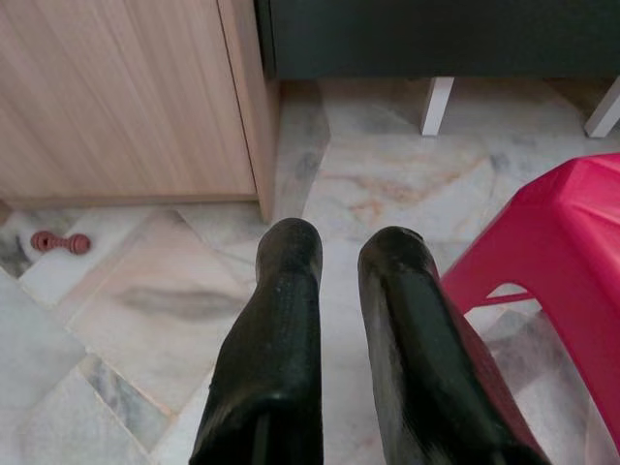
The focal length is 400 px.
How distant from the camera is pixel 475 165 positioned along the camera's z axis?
2.920 ft

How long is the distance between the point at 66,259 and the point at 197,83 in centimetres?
46.5

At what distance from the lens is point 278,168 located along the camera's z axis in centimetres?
88.7

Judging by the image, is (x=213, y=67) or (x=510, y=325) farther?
(x=510, y=325)

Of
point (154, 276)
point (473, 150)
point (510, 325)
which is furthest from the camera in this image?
point (473, 150)

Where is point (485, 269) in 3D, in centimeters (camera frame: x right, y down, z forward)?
(15.1, 3.4, 34.3)

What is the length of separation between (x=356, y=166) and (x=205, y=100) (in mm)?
419

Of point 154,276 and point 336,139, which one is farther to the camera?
point 336,139

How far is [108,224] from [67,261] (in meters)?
0.102

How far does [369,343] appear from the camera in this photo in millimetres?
82

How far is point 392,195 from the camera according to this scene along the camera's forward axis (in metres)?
0.841

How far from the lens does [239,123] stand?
591mm

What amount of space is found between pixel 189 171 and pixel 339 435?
1.599ft

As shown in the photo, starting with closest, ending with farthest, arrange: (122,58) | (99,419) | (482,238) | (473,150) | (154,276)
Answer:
(482,238)
(122,58)
(99,419)
(154,276)
(473,150)

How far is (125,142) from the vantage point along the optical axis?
2.029 feet

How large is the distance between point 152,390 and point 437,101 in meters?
0.796

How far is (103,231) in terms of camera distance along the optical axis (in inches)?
31.12

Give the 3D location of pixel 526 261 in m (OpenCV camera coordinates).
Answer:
(0.154, 0.022, 0.282)

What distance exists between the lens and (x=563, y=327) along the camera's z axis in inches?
9.78

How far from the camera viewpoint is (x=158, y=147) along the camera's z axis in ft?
2.058

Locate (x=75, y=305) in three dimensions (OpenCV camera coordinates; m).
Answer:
(-0.429, 0.134, 0.697)

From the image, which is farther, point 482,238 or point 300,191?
point 300,191
